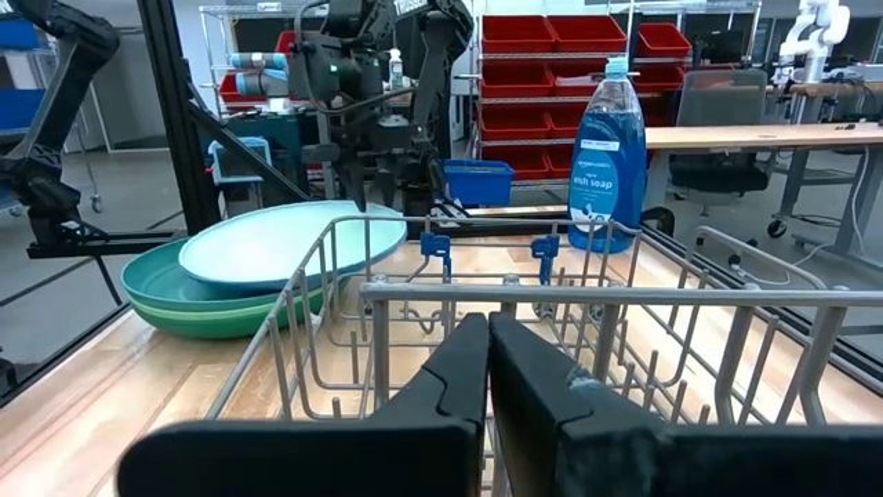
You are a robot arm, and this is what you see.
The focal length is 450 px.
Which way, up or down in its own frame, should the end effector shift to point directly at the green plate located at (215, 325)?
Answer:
Down
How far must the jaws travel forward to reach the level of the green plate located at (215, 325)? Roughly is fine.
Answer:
0.29 m
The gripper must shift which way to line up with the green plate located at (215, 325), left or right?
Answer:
Left
